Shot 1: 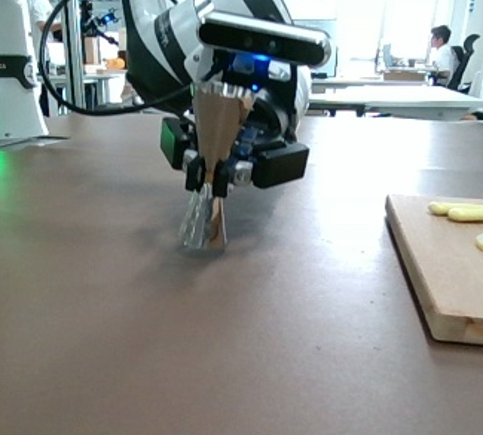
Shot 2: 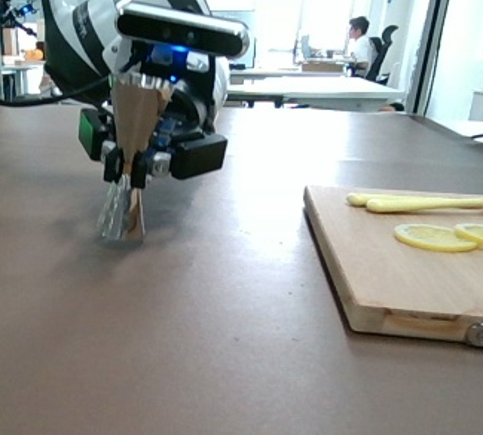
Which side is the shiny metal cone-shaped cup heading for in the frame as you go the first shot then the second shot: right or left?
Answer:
left
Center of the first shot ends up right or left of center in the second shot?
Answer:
left
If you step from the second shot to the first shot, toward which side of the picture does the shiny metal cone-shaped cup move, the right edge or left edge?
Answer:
right edge
